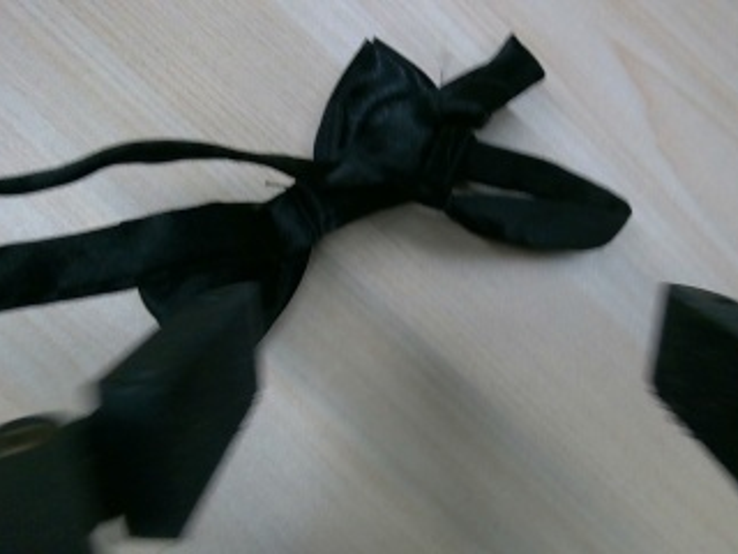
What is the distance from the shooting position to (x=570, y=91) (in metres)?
0.15

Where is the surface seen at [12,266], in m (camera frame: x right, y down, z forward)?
(-0.097, -0.003, 0.146)

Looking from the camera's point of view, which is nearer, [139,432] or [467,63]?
[139,432]

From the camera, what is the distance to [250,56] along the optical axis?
6.11 inches

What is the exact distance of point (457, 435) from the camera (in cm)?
14.5

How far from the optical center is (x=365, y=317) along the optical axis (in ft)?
0.48

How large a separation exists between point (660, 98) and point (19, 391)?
0.21m

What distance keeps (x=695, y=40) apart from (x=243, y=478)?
19.8 centimetres

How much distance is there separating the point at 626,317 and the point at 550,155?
56mm

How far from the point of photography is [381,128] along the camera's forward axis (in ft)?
0.47

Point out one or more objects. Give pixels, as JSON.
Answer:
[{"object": "bow tie", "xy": [386, 148]}]

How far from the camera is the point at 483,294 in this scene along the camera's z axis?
0.489 ft

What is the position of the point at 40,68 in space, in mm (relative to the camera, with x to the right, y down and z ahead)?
(-96, -61, 154)

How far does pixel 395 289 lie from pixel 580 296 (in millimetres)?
57

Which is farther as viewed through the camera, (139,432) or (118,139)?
(118,139)

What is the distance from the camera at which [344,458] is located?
14.5 centimetres

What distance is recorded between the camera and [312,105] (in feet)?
0.51
